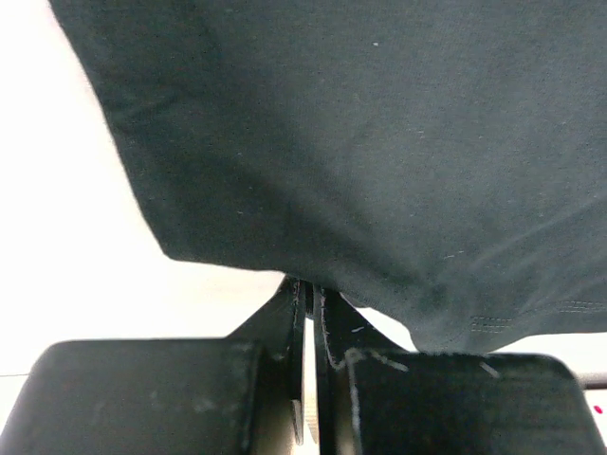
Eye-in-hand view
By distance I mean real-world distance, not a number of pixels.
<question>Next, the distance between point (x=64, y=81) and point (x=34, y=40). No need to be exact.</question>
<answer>In the real scene, point (x=64, y=81) and point (x=34, y=40) are separated by 1 cm, point to point.</answer>
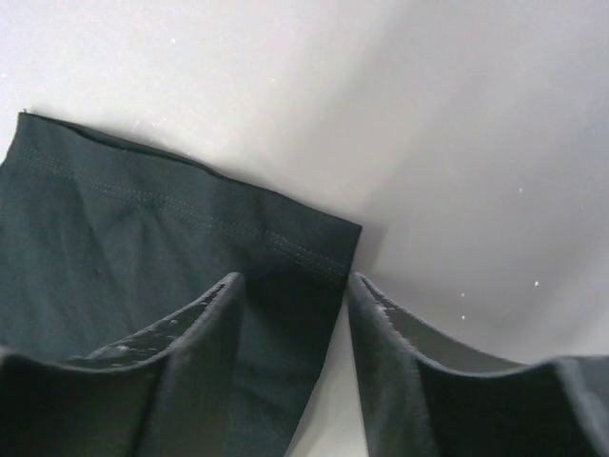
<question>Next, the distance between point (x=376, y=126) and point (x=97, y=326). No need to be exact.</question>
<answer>In the real scene, point (x=376, y=126) and point (x=97, y=326) are separated by 16 cm, point to point.</answer>
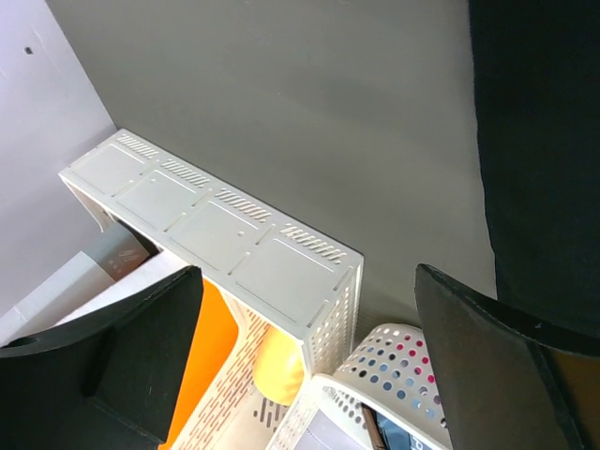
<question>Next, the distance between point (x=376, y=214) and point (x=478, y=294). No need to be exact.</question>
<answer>In the real scene, point (x=376, y=214) and point (x=478, y=294) are separated by 15 cm, point to point.</answer>
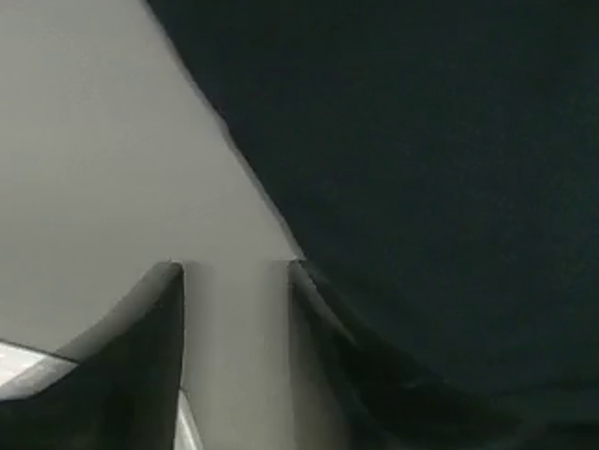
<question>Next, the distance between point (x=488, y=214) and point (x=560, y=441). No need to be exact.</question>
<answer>In the real scene, point (x=488, y=214) and point (x=560, y=441) are separated by 17 cm, point to point.</answer>
